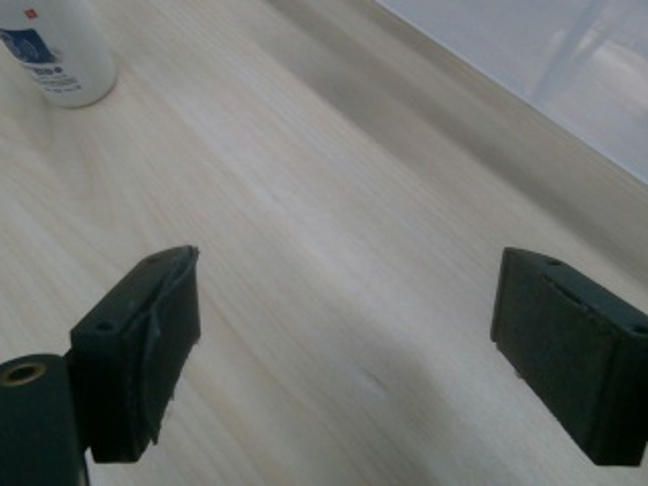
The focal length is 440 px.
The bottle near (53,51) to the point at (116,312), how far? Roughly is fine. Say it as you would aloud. Five inches.
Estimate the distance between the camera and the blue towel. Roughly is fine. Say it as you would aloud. Blue towel not found.
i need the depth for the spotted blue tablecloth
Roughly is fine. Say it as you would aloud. Not in frame.
